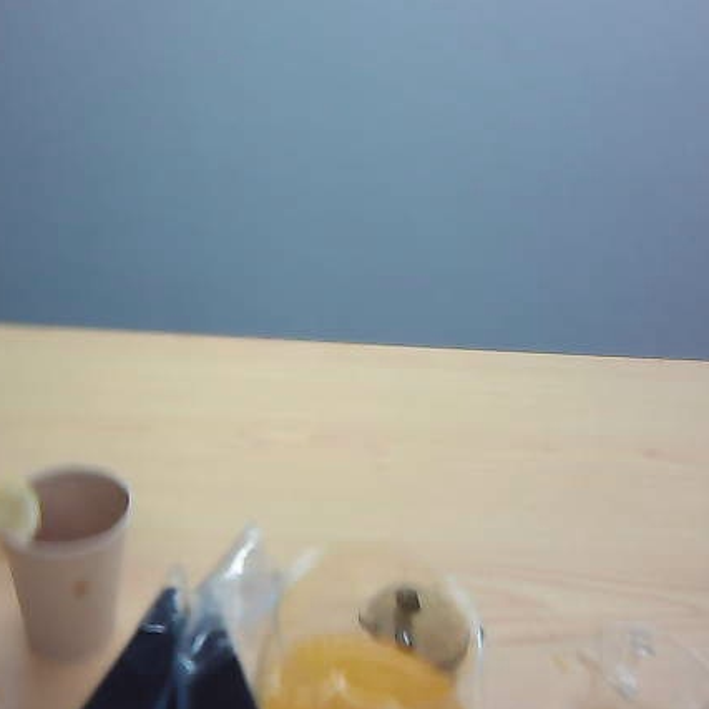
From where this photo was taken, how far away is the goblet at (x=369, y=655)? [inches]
11.0 in

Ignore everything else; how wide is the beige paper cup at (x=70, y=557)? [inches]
2.5 in

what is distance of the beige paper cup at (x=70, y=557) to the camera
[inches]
16.0 in

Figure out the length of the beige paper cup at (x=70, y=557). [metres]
0.109 m

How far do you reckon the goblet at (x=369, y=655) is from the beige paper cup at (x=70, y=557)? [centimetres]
19.0 cm

